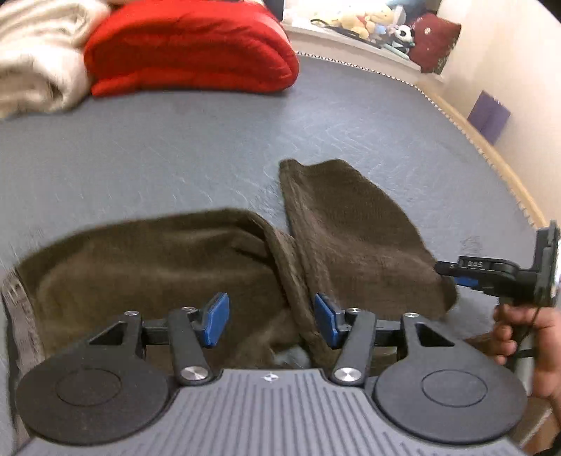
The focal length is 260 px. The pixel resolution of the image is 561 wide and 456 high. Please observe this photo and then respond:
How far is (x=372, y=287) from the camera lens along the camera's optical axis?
296 millimetres

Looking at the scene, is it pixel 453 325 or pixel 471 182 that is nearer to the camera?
pixel 453 325

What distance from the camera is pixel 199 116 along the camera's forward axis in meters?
0.539

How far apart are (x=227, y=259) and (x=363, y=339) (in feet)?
0.819

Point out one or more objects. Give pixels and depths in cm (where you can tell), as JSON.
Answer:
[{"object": "red blanket", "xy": [189, 48], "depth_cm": 50.8}, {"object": "cream blanket", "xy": [31, 70]}, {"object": "grey mattress", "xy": [210, 147], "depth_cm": 47.2}]

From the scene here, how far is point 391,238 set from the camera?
15.03 inches

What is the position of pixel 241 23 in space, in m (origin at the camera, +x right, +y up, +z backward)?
(-0.084, 0.506, -0.477)

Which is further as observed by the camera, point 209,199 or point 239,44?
point 239,44

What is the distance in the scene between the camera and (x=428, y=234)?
17.17 inches

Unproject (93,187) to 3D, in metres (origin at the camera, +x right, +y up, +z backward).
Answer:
(-0.307, 0.078, -0.360)

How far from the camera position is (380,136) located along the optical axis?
64.4 centimetres

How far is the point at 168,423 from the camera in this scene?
0.043 m

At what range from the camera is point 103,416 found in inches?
1.51

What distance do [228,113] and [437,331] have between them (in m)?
0.609

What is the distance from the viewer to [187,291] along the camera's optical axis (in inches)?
11.00

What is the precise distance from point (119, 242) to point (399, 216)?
419mm

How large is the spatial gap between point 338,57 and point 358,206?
1.087 meters

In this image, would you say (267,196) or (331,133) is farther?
(331,133)
